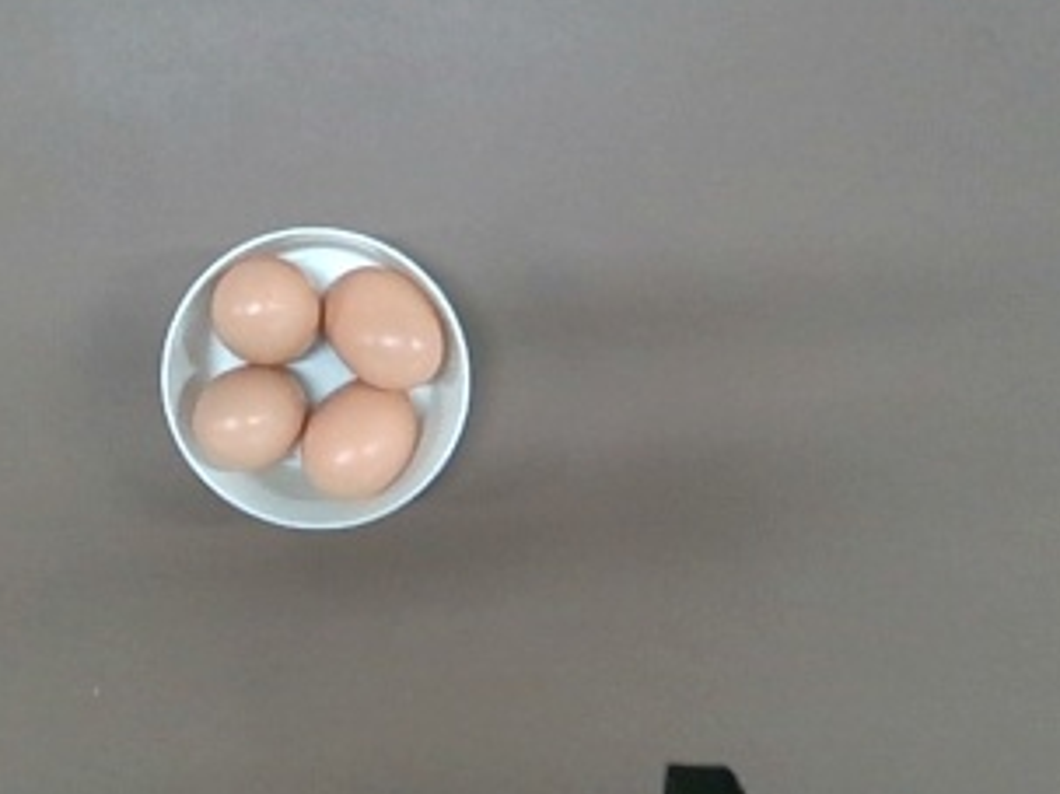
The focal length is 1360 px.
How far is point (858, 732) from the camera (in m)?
0.58
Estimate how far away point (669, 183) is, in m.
0.55
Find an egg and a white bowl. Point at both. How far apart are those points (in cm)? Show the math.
Egg: pixel (383, 327), depth ≈ 51.9 cm
White bowl: pixel (330, 253), depth ≈ 55.2 cm
Gap across the image ≈ 3.6 cm
Depth gap = 55.2 - 51.9 = 3.3 cm
Straight-line distance = √(gap across the image² + depth gap²) = √(3.6² + 3.3²) = 4.9 cm
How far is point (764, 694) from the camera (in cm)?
58.4
